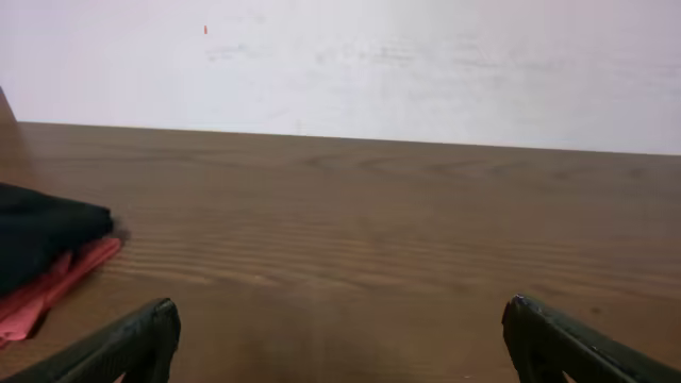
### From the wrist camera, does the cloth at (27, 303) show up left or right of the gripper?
left

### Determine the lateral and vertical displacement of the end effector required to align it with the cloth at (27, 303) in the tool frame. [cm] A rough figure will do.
25 left / 12 down

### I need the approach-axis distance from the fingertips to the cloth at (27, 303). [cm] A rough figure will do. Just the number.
13

